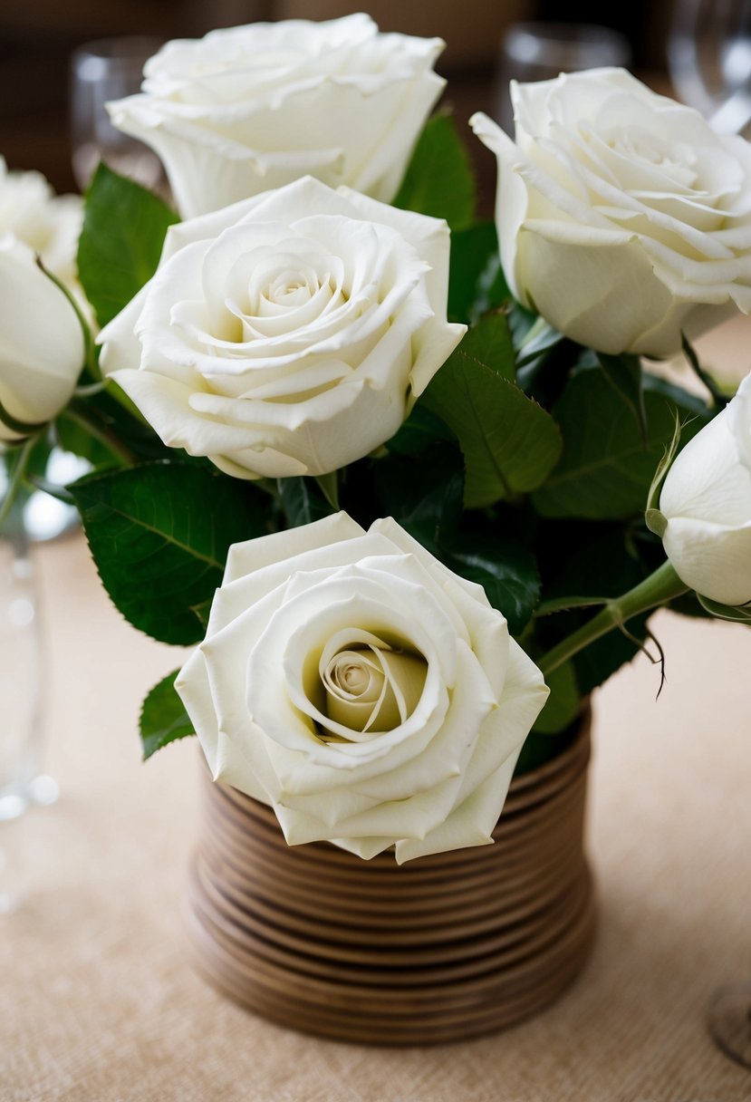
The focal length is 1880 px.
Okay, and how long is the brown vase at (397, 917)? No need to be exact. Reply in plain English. The estimated length of the brown vase at (397, 917) is 12 cm.
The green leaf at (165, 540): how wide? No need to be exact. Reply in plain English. Measured across, the green leaf at (165, 540) comes to 5 cm.
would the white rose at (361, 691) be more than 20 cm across nope
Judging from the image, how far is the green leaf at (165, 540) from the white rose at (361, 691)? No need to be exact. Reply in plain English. A straight line from the green leaf at (165, 540) to the white rose at (361, 691) would be 9 cm long.
